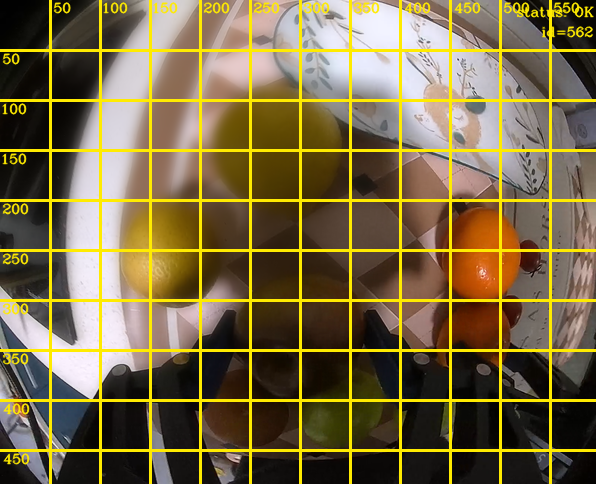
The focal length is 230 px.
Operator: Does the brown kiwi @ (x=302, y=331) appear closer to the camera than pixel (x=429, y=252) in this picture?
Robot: yes
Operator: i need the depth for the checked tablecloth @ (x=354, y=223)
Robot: about 106 millimeters
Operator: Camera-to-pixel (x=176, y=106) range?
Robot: about 95 millimeters
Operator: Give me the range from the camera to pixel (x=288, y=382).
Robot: about 89 millimeters
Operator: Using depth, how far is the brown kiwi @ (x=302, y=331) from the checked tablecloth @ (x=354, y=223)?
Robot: about 55 millimeters
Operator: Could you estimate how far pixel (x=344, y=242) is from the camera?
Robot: about 107 millimeters
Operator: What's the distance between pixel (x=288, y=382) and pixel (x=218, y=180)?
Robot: about 99 millimeters
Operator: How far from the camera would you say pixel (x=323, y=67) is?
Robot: about 92 millimeters
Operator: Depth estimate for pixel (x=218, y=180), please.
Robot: about 103 millimeters
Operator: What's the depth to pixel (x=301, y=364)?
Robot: about 85 millimeters
